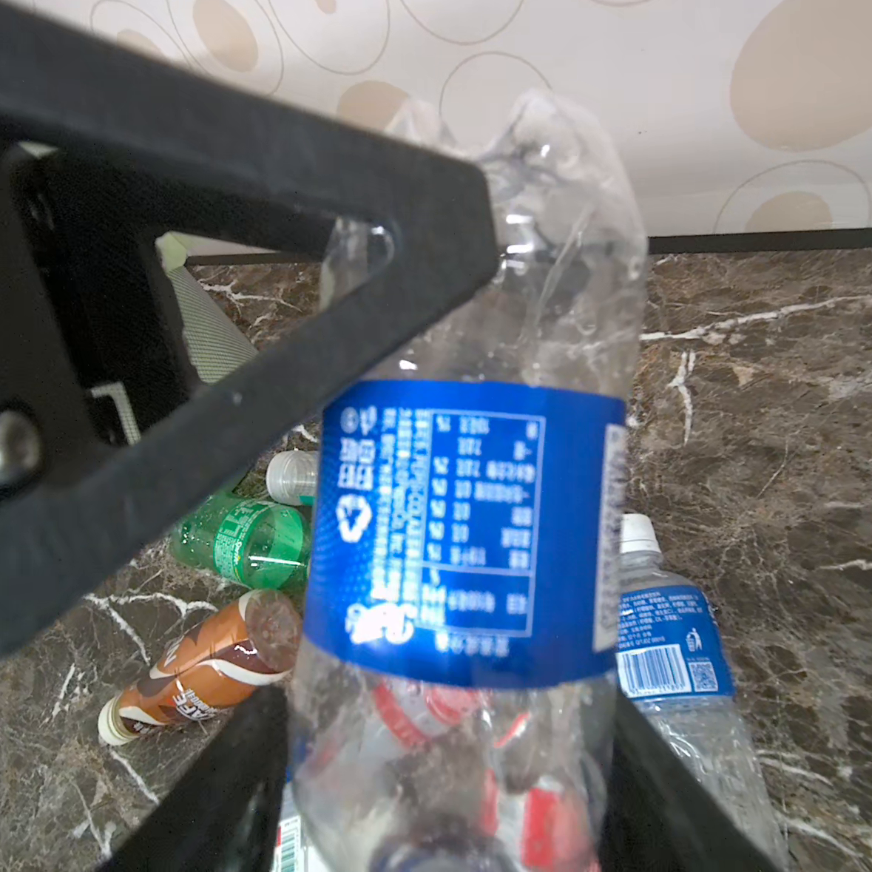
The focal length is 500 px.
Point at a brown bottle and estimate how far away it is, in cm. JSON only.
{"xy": [235, 654], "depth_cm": 31.6}
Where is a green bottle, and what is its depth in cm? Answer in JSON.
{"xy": [245, 537], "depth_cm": 35.8}
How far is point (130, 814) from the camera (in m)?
0.36
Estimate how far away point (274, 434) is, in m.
0.06
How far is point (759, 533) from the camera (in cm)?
29.6
